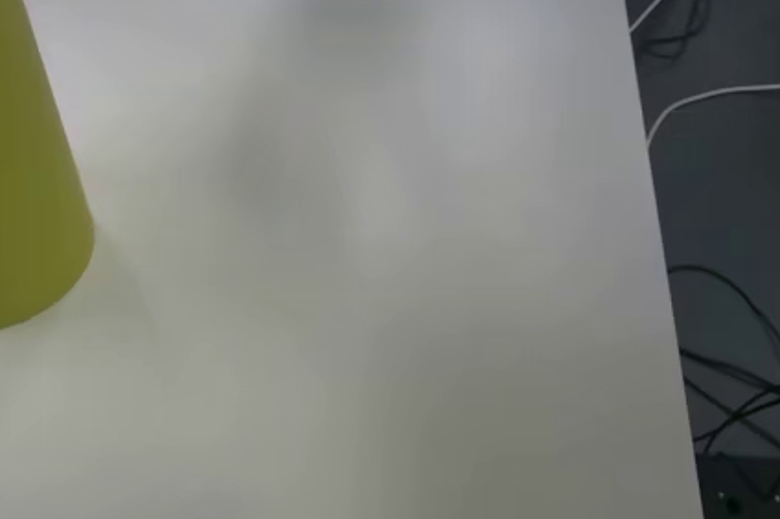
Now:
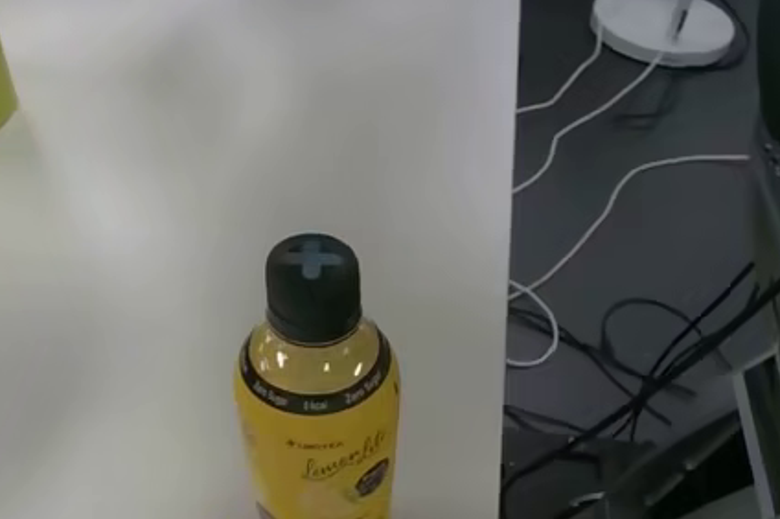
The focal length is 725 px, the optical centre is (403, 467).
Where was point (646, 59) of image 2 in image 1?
out of view
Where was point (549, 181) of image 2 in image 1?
hidden
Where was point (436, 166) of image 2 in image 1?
[583, 282]
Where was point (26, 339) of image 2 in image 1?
out of view
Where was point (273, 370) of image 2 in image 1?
out of view
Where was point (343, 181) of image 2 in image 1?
[486, 313]
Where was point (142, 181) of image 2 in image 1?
[264, 333]
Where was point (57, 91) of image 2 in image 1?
[136, 203]
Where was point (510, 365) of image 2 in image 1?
hidden
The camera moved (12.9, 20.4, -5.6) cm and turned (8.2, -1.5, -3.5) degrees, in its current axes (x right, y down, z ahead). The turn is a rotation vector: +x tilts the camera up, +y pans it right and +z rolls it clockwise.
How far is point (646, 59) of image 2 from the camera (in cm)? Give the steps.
Same point in image 1: out of view, so can't triangulate
Depth ~ 219.3 cm
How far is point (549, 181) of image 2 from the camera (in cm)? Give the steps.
Same point in image 1: hidden, so can't triangulate
Depth ~ 185.2 cm
